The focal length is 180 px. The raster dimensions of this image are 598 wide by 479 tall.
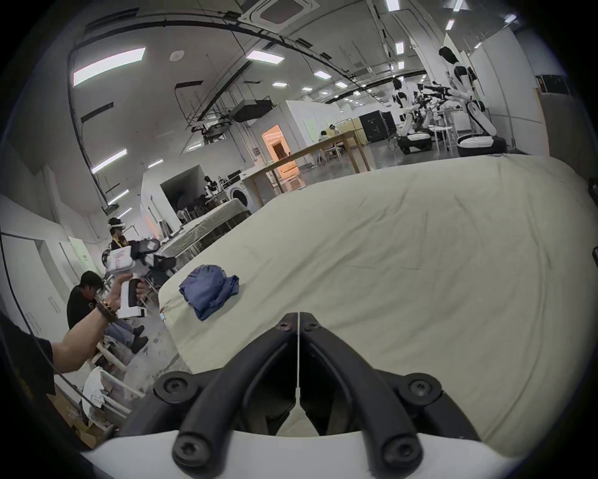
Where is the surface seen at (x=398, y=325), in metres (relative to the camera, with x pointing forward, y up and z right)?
(0.193, -0.113, 0.132)

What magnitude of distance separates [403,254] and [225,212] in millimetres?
1998

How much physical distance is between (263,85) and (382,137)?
5999mm

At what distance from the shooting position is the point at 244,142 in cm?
714.3

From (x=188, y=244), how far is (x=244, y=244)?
1217 mm

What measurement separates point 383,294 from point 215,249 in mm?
857

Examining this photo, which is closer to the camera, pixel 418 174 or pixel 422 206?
pixel 422 206

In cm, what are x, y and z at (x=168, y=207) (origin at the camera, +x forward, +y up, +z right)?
(552.8, 125.0, -505.8)

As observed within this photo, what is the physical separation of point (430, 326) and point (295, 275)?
0.936 feet

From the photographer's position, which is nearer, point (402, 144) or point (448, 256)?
point (448, 256)

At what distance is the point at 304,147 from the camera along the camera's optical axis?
6616 millimetres

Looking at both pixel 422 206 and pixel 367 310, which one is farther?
pixel 422 206

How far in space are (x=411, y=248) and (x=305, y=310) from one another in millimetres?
234

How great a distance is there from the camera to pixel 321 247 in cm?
44.7

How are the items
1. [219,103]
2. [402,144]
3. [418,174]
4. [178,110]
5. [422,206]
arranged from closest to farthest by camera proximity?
[422,206]
[418,174]
[402,144]
[178,110]
[219,103]

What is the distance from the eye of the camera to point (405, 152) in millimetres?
2821

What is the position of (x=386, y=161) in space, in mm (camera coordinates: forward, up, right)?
(3080, 1579, 1773)

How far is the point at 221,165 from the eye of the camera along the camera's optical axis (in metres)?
6.93

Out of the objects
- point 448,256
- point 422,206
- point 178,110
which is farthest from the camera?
point 178,110

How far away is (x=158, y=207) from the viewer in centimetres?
531.1

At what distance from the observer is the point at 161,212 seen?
213.33 inches

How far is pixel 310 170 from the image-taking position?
6366 millimetres

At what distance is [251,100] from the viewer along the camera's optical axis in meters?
5.25
